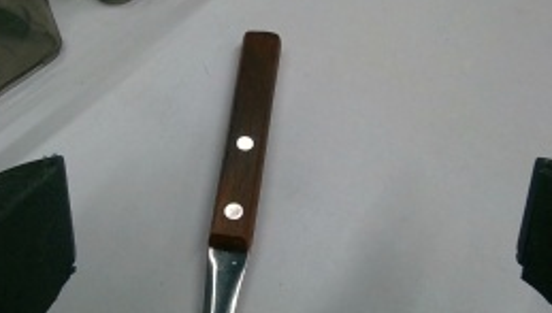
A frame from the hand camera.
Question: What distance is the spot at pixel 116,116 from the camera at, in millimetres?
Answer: ~176 millimetres

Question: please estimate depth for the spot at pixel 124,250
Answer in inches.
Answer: ~5.7 inches

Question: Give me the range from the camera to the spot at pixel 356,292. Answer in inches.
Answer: ~5.7 inches

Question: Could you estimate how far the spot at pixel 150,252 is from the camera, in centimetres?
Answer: ~14.6 centimetres

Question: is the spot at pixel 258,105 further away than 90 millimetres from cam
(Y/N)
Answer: Y

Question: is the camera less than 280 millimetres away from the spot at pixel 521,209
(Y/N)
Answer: Y

